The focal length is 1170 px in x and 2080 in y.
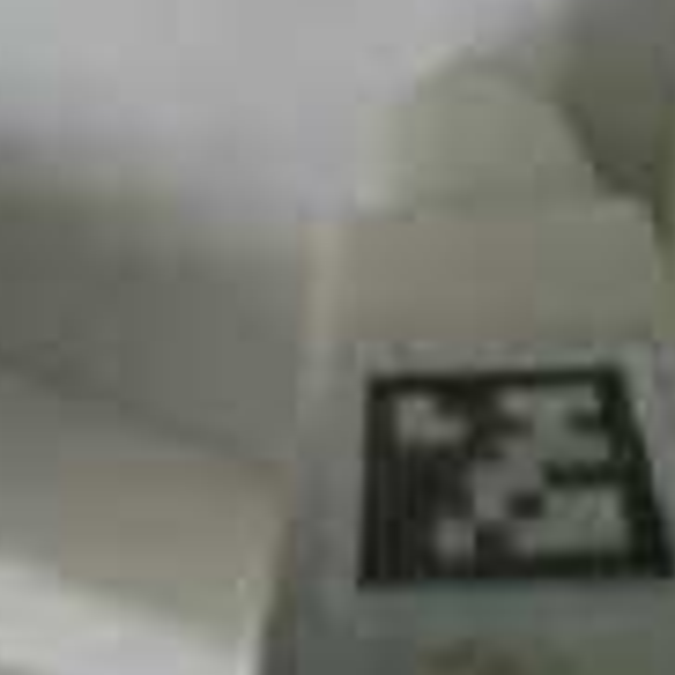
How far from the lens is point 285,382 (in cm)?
14.3

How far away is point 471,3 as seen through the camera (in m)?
0.132

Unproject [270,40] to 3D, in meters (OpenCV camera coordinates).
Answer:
(-0.008, -0.019, 0.135)

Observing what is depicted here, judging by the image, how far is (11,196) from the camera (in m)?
0.142

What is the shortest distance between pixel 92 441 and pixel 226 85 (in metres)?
0.028

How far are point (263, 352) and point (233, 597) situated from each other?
0.067ft

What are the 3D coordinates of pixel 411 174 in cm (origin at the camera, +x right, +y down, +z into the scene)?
(0.8, -1.0, 12.9)

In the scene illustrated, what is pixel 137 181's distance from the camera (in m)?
0.140

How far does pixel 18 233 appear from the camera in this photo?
142mm

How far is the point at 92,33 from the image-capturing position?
0.137 m

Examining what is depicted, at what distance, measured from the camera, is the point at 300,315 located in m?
0.141

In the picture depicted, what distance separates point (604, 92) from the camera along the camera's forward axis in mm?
133

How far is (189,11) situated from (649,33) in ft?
0.173

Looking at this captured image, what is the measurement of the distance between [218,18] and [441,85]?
2.6 centimetres

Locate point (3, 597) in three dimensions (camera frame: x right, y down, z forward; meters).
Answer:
(-0.034, 0.015, 0.124)

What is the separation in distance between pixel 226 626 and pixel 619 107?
55 millimetres

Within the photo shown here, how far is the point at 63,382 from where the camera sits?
0.145 m
